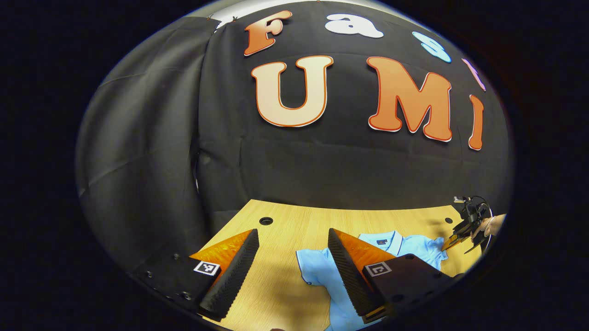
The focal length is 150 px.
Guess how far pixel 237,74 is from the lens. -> Around 0.490 m
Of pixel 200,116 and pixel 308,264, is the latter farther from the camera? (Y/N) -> N
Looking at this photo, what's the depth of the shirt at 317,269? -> Around 0.327 m
